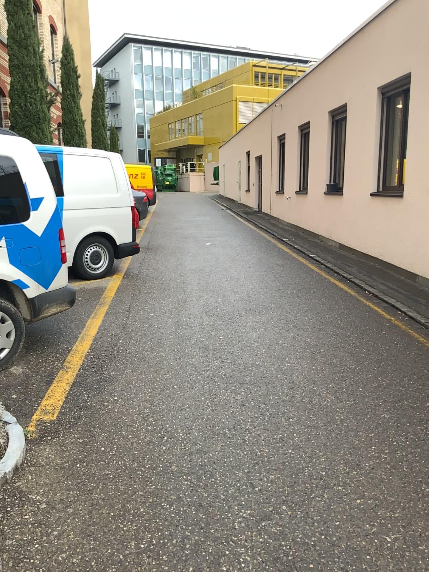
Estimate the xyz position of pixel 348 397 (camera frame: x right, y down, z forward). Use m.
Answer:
(0.96, 0.84, 3.38)

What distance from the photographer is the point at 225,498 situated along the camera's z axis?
2.30 meters

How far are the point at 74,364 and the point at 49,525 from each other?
1.82 meters

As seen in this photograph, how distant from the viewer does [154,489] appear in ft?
7.75

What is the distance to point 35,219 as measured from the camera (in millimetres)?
3891

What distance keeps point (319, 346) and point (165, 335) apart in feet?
4.77

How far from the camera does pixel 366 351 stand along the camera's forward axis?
14.2 feet

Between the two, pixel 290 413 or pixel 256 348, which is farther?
pixel 256 348

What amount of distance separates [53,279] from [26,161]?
0.98 metres

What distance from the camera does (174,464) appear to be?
256 cm

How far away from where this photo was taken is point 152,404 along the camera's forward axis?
3.24m

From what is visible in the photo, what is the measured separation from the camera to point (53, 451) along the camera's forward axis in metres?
2.66

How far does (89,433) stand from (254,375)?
4.58ft

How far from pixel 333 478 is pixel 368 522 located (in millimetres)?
326

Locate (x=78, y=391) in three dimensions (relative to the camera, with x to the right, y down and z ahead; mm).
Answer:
(-971, 798, 3404)

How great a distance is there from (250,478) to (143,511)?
0.58 metres

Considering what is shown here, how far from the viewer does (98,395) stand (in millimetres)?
3344

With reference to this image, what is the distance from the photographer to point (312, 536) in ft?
6.80

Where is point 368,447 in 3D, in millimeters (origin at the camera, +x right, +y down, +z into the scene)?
(904, 974, 2766)
